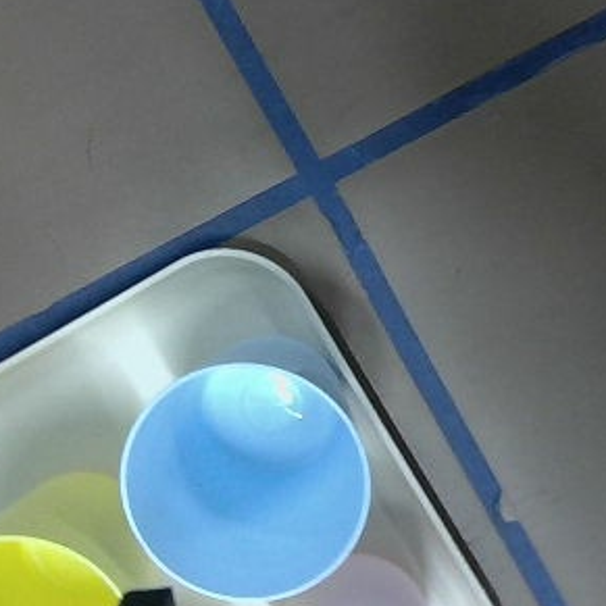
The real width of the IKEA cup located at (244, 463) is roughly 8 centimetres.
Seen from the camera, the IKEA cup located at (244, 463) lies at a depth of 38 centimetres.
